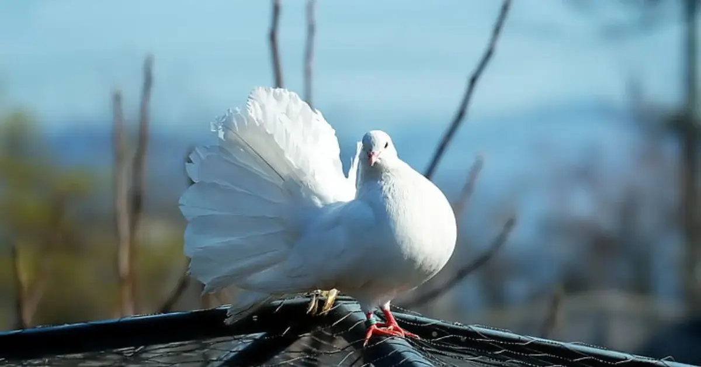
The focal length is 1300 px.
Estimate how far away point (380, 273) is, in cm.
128.7
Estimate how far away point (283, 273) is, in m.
1.305
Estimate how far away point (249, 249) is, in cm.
132.3
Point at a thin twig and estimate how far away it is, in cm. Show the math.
Position in the image: (137, 181)
Endpoints: (133, 311), (150, 55)
Span in the image = sqrt((150 - 133)**2 + (311 - 55)**2) = 257 px
True span ~ 32.9 cm
Depth = focal length * true span / span in the image = 1300 * 32.9 / 257 = 166.4 cm
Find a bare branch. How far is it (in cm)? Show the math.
Position in the image: (120, 204)
Endpoints: (116, 90), (127, 314)
Span in the image = sqrt((127 - 116)**2 + (314 - 90)**2) = 224 px
True span ~ 29.8 cm
Depth = focal length * true span / span in the image = 1300 * 29.8 / 224 = 172.9 cm
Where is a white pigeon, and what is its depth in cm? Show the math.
Position in the image: (311, 212)
Endpoints: (188, 174), (451, 254)
Span in the image = sqrt((451 - 188)**2 + (254 - 174)**2) = 275 px
True span ~ 28.2 cm
Depth = focal length * true span / span in the image = 1300 * 28.2 / 275 = 133.3 cm
